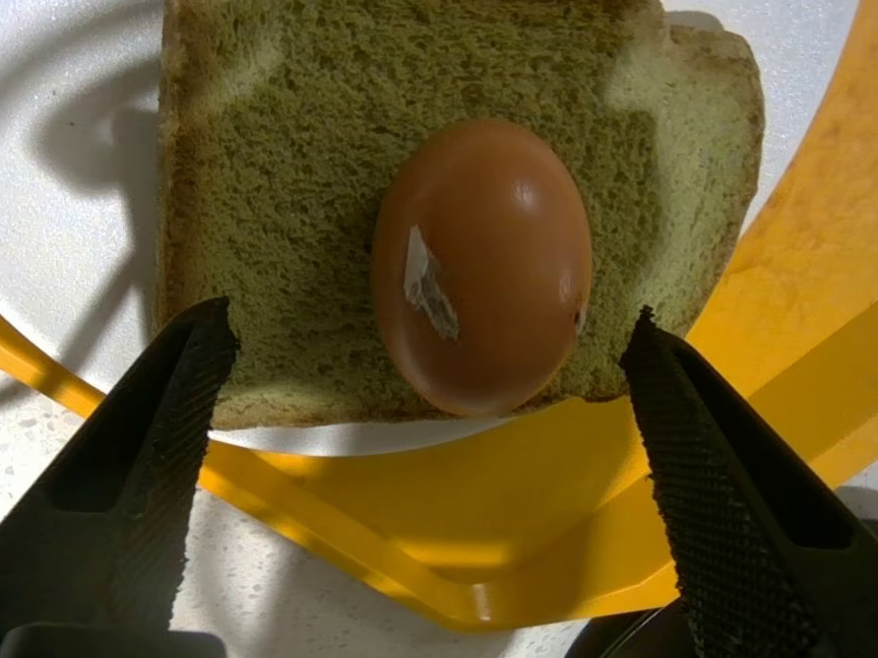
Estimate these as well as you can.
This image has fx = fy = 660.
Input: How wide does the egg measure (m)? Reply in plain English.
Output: Around 0.038 meters across.
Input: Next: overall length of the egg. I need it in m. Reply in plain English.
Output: Approximately 0.054 meters.
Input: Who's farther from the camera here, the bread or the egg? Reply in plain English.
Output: I'd go with the bread.
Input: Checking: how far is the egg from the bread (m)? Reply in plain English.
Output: About 0.046 meters, straight-line.
